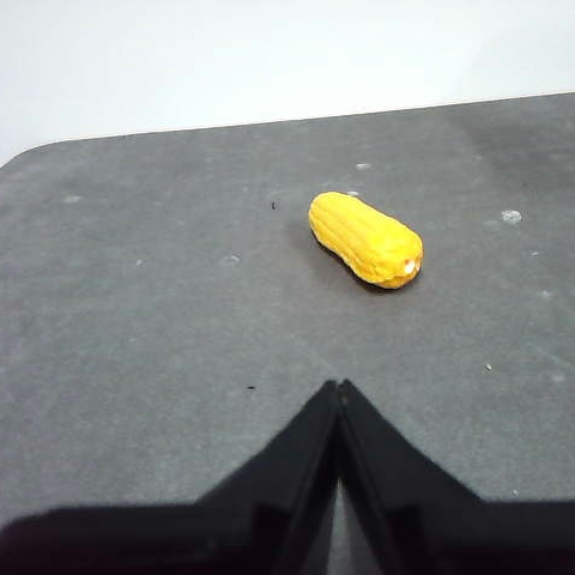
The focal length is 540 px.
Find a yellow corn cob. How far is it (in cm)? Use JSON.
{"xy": [364, 237], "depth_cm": 36.4}
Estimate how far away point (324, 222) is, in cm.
41.1
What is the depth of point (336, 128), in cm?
68.3
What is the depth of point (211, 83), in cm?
70.4
